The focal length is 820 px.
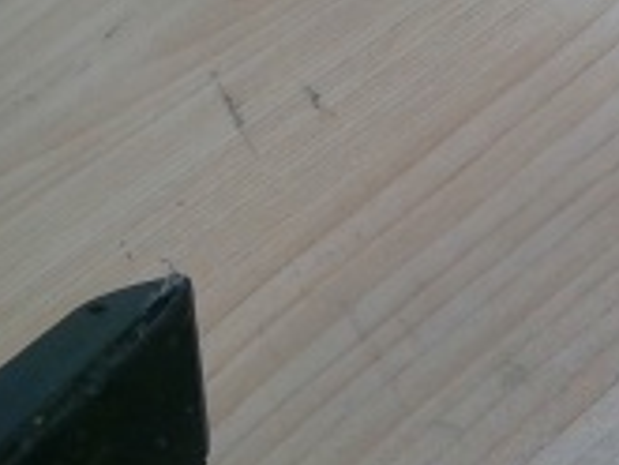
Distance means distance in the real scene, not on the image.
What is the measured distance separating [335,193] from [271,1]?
83 millimetres

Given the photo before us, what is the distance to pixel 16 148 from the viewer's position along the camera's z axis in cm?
28.3

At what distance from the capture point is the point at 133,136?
25.6 centimetres

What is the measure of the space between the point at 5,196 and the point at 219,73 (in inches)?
3.04

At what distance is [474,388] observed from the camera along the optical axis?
158mm

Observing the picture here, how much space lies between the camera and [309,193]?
8.20 inches

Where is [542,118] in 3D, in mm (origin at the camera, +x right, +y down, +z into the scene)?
(54, -27, 184)

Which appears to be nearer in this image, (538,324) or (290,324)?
(538,324)

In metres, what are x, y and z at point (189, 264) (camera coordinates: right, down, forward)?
(-0.029, 0.008, 0.216)

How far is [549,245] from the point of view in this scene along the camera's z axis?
0.166 m

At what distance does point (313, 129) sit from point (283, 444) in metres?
0.085

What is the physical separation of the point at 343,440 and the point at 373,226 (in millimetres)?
51

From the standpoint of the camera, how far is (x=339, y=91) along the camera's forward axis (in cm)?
22.3

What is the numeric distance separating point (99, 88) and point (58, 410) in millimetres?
215

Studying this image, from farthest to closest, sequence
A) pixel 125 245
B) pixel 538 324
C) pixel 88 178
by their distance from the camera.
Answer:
pixel 88 178 → pixel 125 245 → pixel 538 324

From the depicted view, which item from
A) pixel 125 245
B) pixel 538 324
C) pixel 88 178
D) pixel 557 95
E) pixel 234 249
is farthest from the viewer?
pixel 88 178

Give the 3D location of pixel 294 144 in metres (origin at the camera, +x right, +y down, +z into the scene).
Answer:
(-0.003, -0.023, 0.220)

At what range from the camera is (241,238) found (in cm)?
21.2

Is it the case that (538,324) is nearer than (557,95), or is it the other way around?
(538,324)

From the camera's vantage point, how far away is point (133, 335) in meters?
0.089

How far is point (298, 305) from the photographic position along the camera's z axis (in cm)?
19.2

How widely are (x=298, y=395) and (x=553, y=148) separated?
79mm
